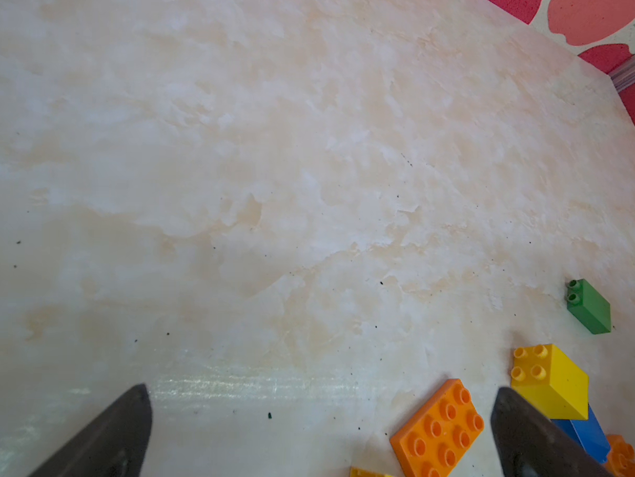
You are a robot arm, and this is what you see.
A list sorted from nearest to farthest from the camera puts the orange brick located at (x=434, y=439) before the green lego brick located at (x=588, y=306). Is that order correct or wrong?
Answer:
correct
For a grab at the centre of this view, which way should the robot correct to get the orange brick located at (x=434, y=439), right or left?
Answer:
right
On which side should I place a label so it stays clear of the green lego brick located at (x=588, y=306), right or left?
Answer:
left
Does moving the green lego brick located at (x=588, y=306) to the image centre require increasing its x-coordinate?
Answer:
no
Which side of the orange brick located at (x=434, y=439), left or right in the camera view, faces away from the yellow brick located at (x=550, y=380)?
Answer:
left
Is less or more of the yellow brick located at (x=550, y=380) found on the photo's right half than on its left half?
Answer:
more
